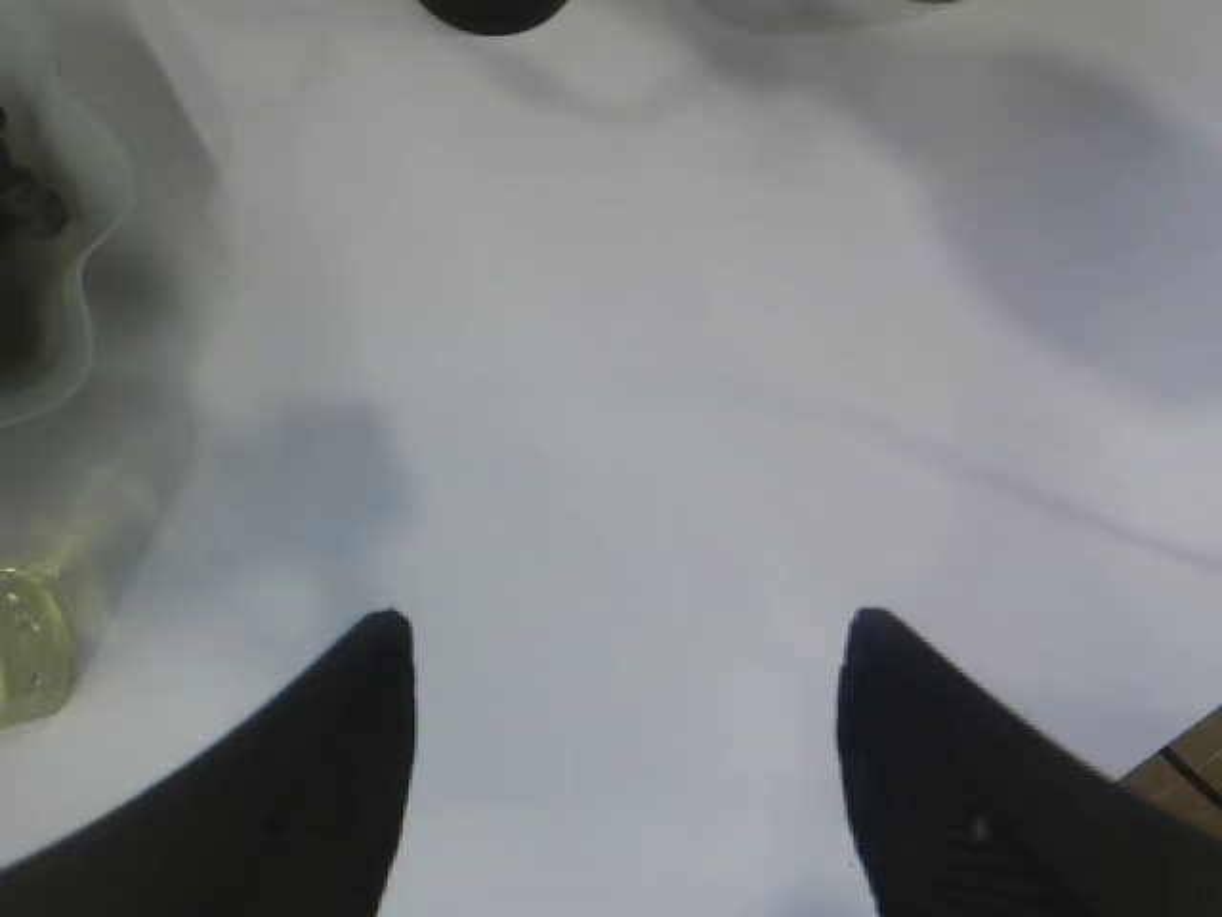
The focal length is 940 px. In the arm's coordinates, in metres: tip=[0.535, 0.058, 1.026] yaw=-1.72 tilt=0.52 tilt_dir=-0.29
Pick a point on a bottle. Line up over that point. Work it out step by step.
Bottle: pixel (29, 660)
Where the gripper would land: (567, 601)
Offset right in the picture ≈ -0.187 m
Offset up in the picture ≈ -0.019 m
Picture right, in the arm's axes = (cos(yaw), sin(yaw)) = (cos(-1.72), sin(-1.72)) = (-0.149, -0.989)
Picture up, in the arm's axes = (-sin(yaw), cos(yaw)) = (0.989, -0.149)
Move = offset right * picture right + offset up * picture up = -0.187 * (-0.149, -0.989) + (-0.019) * (0.989, -0.149) = (0.009, 0.188) m
Goal = tip + move = (0.535, 0.058) + (0.009, 0.188) = (0.544, 0.246) m
Distance to move = sqrt(0.009^2 + 0.188^2) = 0.188 m
Lined up before the move (within 0.02 m)? 0.188 >= 0.02, so no
